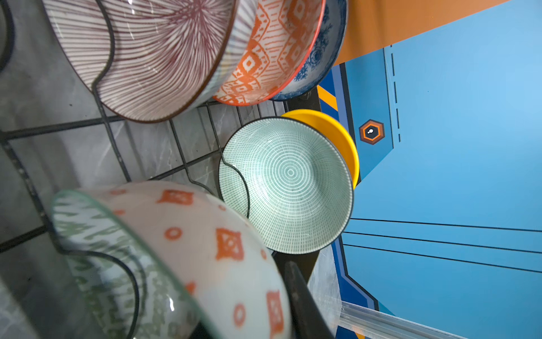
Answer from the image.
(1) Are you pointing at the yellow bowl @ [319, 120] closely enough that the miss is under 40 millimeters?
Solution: No.
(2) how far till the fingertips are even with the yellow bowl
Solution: 125 millimeters.
